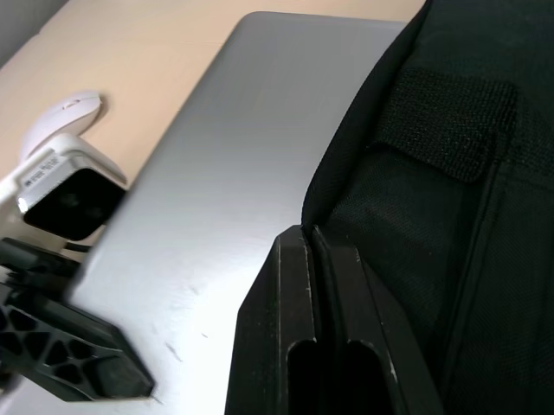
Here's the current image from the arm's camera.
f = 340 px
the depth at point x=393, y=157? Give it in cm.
11.3 centimetres or so.
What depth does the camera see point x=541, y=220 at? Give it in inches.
Maybe 3.4 inches.
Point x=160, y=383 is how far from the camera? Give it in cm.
The depth is 11.3 centimetres.
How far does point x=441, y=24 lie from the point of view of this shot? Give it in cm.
Estimated at 13.7 centimetres.
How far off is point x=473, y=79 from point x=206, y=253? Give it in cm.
They're about 11.0 centimetres apart.
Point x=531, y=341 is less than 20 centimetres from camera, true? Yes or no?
Yes.
